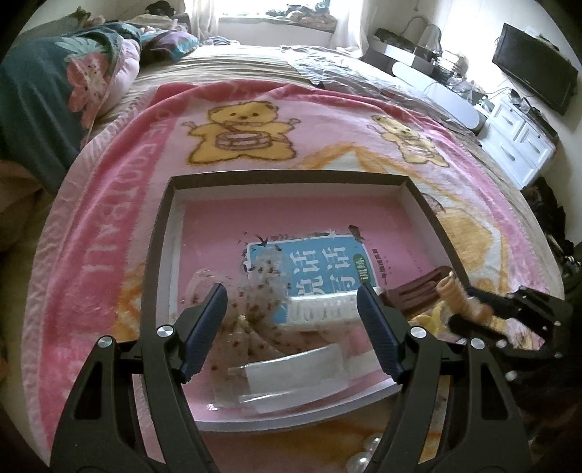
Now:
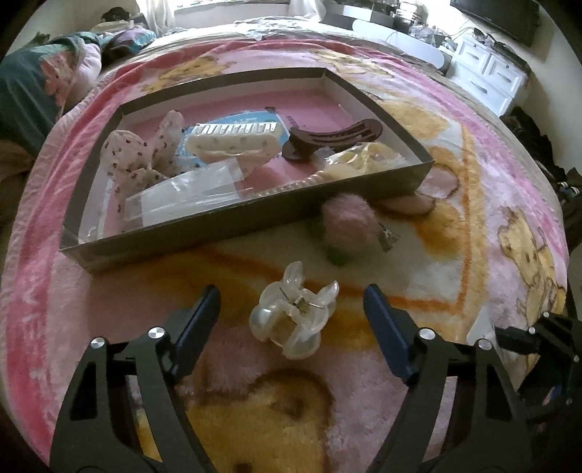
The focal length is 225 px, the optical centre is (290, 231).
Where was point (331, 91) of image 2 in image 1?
[406, 204]
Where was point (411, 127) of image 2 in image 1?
[466, 253]
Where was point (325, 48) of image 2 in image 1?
[384, 112]
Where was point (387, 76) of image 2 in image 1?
[444, 166]
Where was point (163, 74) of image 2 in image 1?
[213, 111]
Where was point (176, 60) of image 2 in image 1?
[227, 94]
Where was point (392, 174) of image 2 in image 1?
hidden
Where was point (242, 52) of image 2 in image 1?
[303, 103]
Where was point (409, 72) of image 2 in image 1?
[459, 153]
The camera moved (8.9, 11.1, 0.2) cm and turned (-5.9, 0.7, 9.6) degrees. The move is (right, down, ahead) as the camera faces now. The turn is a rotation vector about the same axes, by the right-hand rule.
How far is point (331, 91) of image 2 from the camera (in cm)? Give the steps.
Same point in image 1: (406, 204)
Lens distortion: too large to triangulate
Estimated depth ≈ 26.9 cm
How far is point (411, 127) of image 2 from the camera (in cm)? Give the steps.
Same point in image 1: (466, 253)
Lens distortion: too large to triangulate
Estimated depth ≈ 26.3 cm
